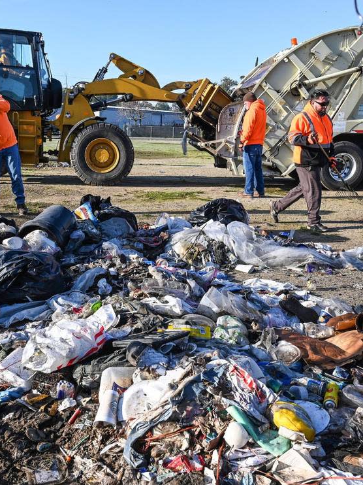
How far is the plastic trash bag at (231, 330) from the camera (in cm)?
349.6
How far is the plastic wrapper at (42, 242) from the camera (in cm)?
515.6
